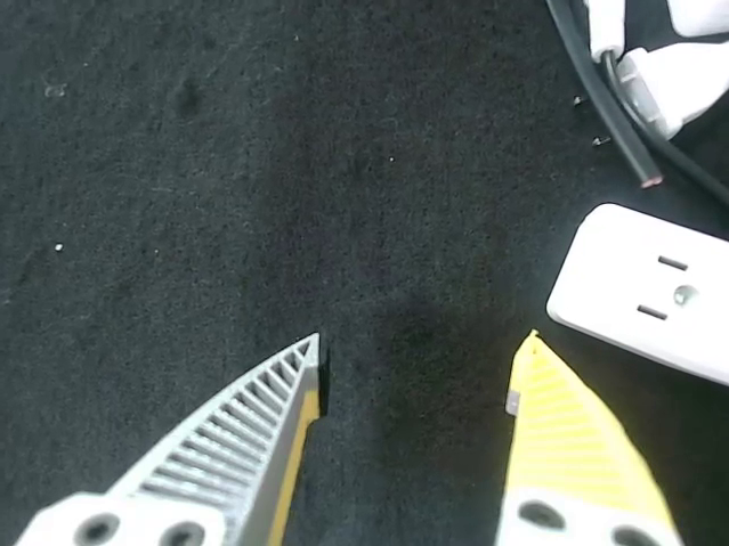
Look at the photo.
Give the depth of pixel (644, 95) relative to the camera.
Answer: About 12.4 cm
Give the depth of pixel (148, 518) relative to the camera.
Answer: About 7.4 cm
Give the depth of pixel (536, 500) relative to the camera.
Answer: About 7.5 cm
